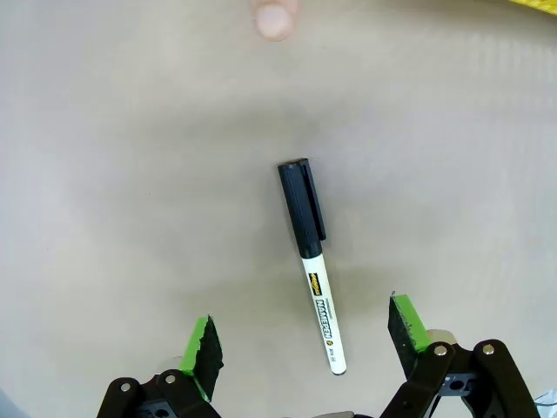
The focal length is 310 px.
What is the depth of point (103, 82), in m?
0.150
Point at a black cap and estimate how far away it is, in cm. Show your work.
Position in the image: (297, 178)
Endpoints: (292, 161), (316, 256)
Size in pixels = √((316 - 292)² + (256 - 161)²) = 98 px
Physical size ≈ 5.2 cm
Distance = focal length · physical size / size in pixels = 310 · 5.2 / 98 = 16.4 cm
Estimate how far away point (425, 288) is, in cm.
18.8
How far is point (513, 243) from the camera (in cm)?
18.1
